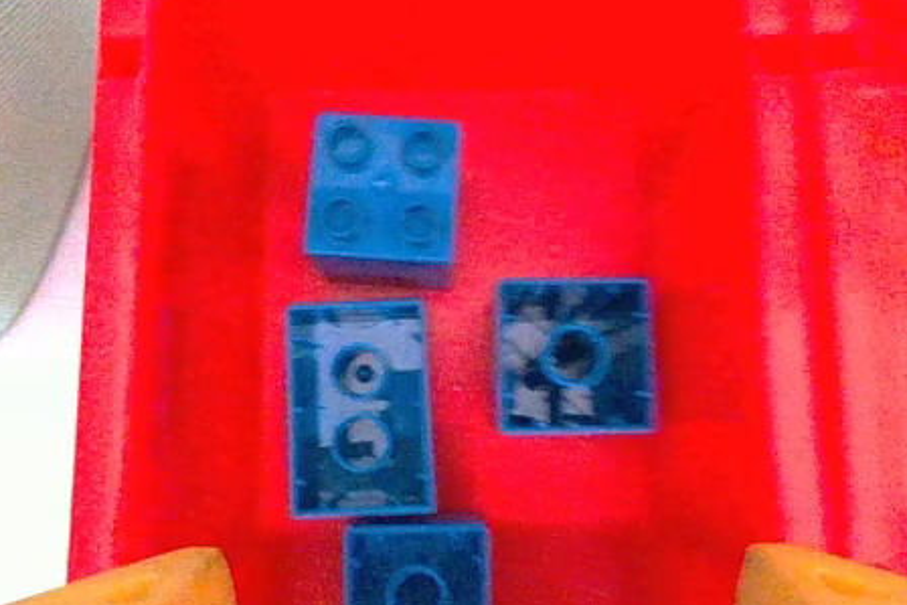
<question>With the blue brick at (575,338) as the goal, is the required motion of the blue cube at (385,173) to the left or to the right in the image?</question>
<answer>right</answer>
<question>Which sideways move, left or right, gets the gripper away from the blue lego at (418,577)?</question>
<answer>right</answer>
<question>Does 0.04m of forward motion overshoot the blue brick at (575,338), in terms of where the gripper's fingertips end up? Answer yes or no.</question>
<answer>no</answer>
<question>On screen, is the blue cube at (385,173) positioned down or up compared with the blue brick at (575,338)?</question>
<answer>up</answer>
